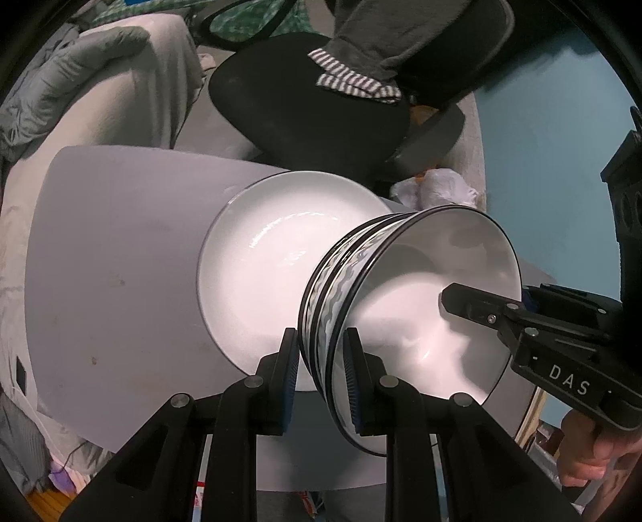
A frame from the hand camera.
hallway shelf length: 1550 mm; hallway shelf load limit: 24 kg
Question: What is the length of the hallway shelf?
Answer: The hallway shelf is 1550 mm long.

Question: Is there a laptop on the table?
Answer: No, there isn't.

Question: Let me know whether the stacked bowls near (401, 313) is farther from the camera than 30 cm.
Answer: no

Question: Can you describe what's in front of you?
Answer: A gripper is at a stack of white bowls with dark rims next to a white dish on a grey table, with a black chair, a bed and a blue wall behind, and someone's hand at the right.

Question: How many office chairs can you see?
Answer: There is one office chair.

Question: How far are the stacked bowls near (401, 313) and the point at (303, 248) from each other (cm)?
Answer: roughly 9.7 cm

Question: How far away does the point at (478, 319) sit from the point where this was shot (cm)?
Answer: It's roughly 11.0 cm from the lens.

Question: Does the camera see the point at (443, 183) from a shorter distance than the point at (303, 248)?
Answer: no

